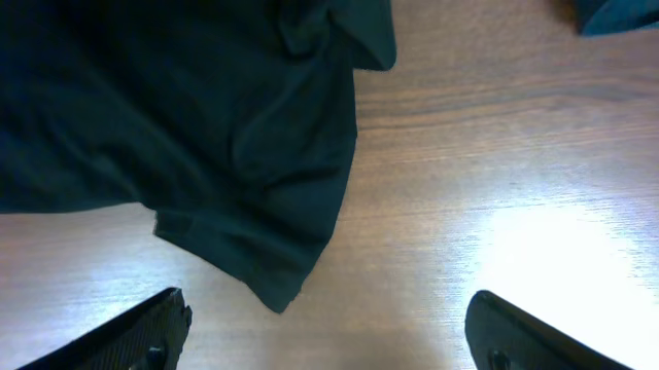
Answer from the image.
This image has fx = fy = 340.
Given the fingertips' 5 inches straight-line range, does the cloth at (x=608, y=15) lie in range? Answer in JSON. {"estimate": false}
From the black fabric at (x=177, y=101), in which camera directions and by how much does the cloth at (x=608, y=15) lie? Left/right, up/down, forward/back please. Answer in inches. Use signs: + is left and down and forward. Answer in JSON. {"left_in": -12.2, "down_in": -1.5, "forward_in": -2.8}
